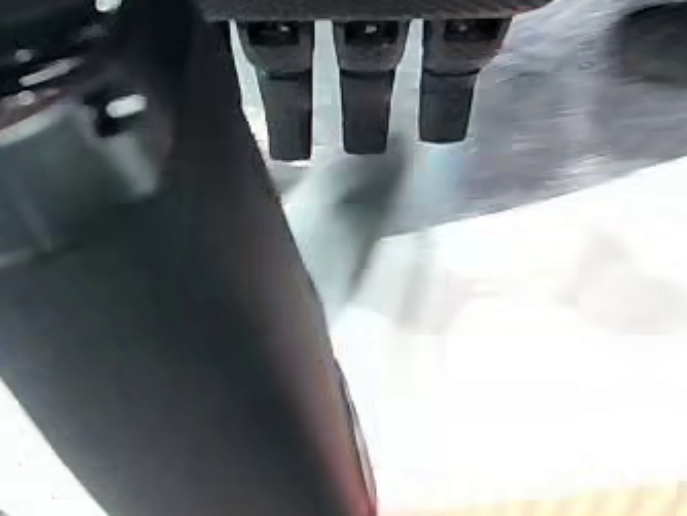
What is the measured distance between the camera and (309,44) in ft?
0.451

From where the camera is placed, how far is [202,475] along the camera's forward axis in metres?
0.084

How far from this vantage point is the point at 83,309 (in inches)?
2.44

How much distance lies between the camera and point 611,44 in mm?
585

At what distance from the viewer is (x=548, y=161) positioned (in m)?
0.709

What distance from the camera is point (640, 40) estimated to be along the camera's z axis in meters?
0.552

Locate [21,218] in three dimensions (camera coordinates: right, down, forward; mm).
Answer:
(-29, -4, 54)

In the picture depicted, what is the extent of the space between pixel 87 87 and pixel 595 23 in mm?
634

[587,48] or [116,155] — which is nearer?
[116,155]

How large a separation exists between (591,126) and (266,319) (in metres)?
0.660

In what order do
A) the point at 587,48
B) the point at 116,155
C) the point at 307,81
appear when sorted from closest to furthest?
the point at 116,155, the point at 307,81, the point at 587,48

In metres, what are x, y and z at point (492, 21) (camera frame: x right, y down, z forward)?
(0.032, -0.050, 0.129)

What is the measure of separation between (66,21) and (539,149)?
2.308ft

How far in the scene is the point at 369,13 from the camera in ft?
0.277

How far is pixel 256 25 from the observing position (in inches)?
4.83

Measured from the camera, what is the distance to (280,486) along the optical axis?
0.303 feet

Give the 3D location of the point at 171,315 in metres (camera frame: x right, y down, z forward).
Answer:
(-0.018, 0.006, 0.066)

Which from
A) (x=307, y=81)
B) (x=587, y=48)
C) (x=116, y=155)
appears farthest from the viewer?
(x=587, y=48)

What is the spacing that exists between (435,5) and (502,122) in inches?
25.55

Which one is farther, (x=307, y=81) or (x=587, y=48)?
(x=587, y=48)
